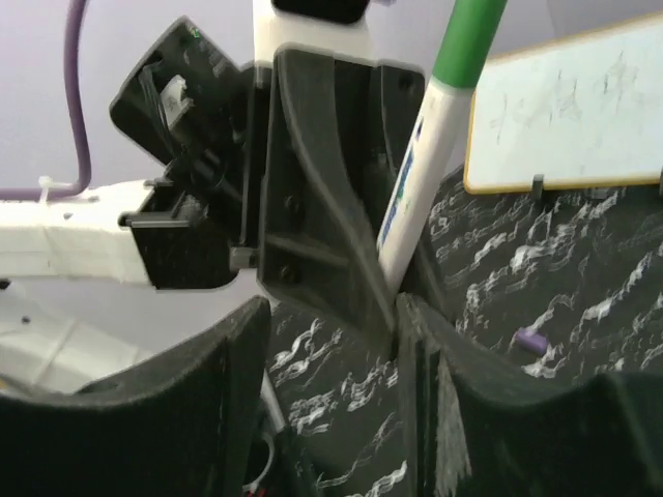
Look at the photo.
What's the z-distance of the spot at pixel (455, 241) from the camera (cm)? 64.0 centimeters
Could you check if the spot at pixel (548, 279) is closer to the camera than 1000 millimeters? yes
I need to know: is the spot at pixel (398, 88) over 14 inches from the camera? no
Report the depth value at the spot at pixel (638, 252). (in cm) 46.8 centimeters
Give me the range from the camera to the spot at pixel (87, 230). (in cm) 28.7 centimeters
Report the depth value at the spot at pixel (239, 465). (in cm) 11.3 centimeters
